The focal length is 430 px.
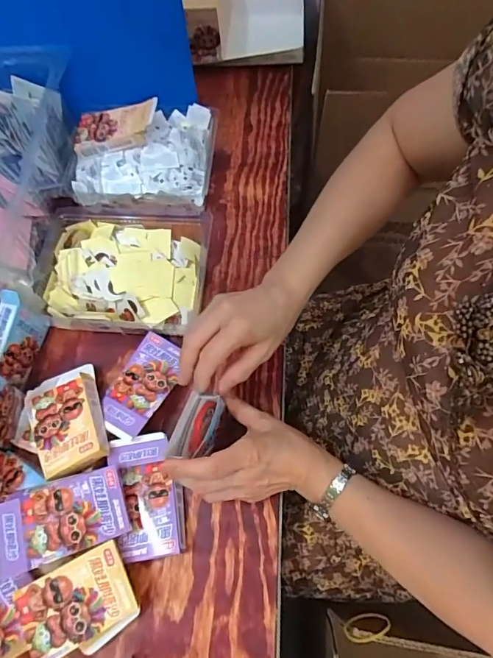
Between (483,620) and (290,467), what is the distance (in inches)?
7.09

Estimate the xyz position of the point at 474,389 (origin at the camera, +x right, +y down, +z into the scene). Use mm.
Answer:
(131, 35, 246)

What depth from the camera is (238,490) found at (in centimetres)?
40.7

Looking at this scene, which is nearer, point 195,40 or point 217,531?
point 217,531

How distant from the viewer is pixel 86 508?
0.410m

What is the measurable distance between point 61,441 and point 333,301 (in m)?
0.375

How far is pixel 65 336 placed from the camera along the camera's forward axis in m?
0.555

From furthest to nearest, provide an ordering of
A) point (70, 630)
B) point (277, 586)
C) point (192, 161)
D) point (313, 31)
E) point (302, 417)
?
point (313, 31)
point (192, 161)
point (302, 417)
point (277, 586)
point (70, 630)

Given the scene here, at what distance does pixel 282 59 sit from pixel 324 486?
687mm

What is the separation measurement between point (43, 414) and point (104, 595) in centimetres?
19.1

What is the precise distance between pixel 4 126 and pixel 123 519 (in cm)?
50.9

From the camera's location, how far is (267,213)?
0.614 m

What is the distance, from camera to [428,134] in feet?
1.284

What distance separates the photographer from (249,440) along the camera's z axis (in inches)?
15.78

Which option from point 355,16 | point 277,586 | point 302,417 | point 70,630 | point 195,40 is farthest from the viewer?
point 355,16

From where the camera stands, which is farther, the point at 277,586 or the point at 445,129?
the point at 277,586

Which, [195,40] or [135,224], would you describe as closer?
[135,224]

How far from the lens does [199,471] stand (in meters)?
0.383

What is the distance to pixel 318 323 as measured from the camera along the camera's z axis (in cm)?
55.9

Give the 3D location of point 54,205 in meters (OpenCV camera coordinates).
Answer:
(-0.274, -0.175, 0.610)

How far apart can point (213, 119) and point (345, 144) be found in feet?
0.794

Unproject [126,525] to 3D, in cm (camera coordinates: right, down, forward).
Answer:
(-11.7, 19.2, 41.9)

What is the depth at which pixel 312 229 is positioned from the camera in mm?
436
